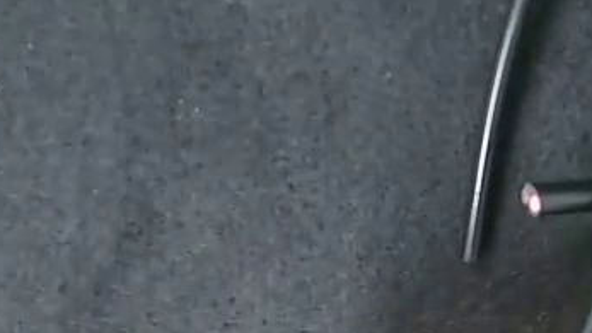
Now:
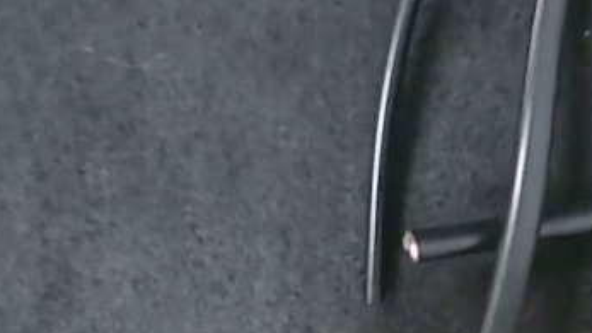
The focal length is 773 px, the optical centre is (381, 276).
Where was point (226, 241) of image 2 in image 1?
[317, 190]
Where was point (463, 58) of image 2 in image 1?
[582, 13]
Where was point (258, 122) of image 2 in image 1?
[362, 67]
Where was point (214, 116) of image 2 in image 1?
[316, 59]
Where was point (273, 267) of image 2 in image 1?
[365, 219]
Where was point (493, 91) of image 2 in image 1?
out of view
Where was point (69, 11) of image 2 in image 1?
out of view
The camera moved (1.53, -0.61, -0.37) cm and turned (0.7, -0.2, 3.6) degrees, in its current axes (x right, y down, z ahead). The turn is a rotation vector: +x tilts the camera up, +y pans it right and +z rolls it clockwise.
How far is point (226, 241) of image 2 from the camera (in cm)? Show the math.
Match in image 1: (317, 190)
Lens distortion: small
With the camera's turn undone = (317, 190) rotated by (-0.7, 0.2, -3.6) degrees = (315, 204)
Parallax in x = 315 - 226 = 89 px
Pixels from centre = 315 - 381 = -66 px
Depth = (focal length * move right - pixels from centre * move ahead) / parallax = (773 * 1.53 - (-66) * (-0.37)) / 89 = (1182.69 - 24.42) / 89 = 1158.27 / 89 = 13.0 cm
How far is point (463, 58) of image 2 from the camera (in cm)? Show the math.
Match in image 1: (582, 13)
Lens distortion: small
With the camera's turn undone = (582, 13) rotated by (-0.7, 0.2, -3.6) degrees = (567, 11)
Parallax in x = 567 - 463 = 104 px
Pixels from centre = 567 - 381 = 186 px
Depth = (focal length * move right - pixels from centre * move ahead) / parallax = (773 * 1.53 - 186 * (-0.37)) / 104 = (1182.69 - (-68.82)) / 104 = 1251.51 / 104 = 12.0 cm
